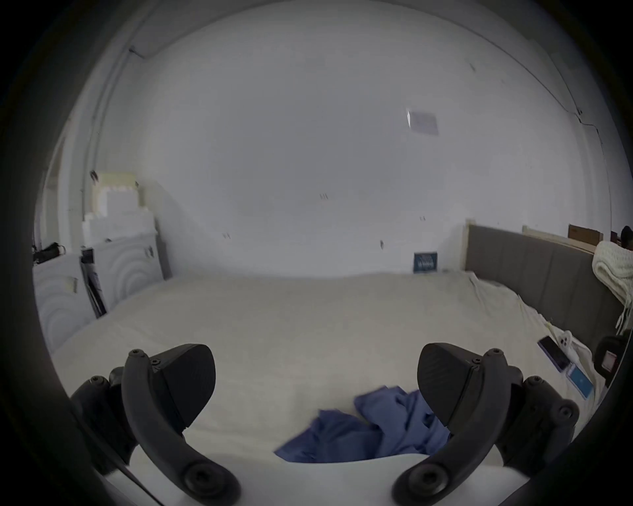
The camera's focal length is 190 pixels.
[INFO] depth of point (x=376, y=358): 0.427m
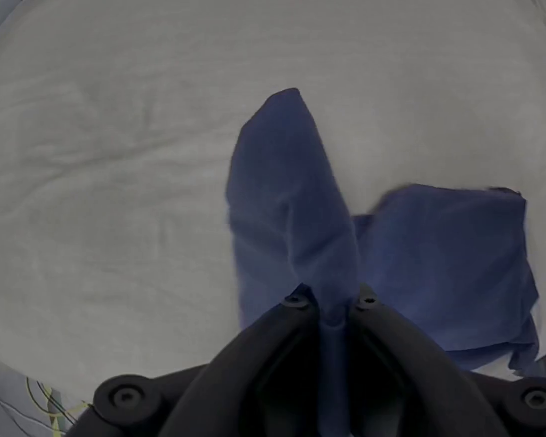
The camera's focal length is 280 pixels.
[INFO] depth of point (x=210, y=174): 0.296m
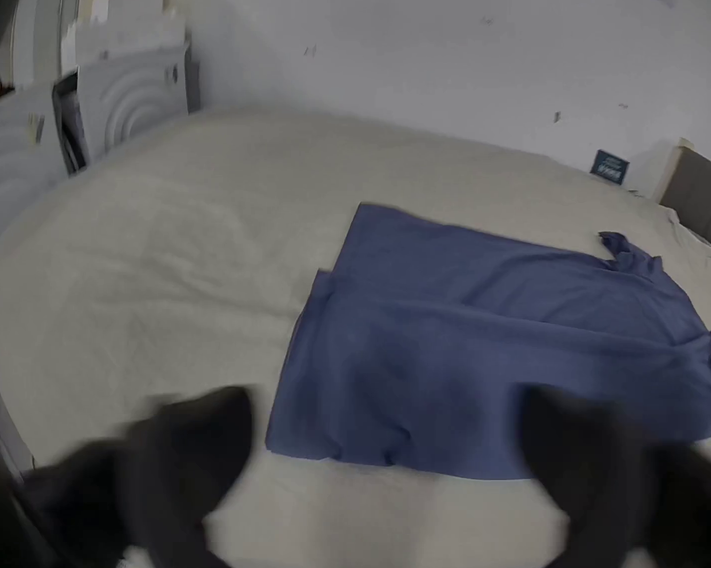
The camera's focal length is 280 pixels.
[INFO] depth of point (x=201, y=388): 0.206m
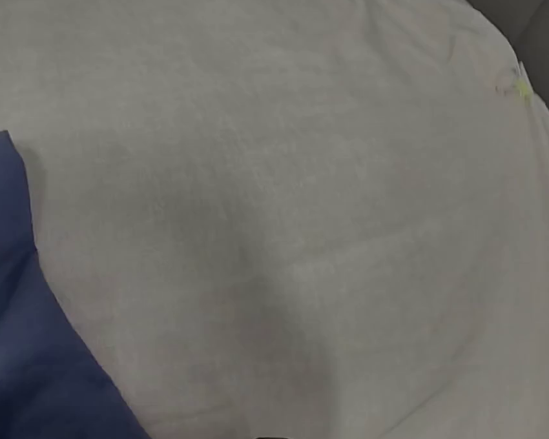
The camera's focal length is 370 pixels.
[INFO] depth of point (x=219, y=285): 0.118m
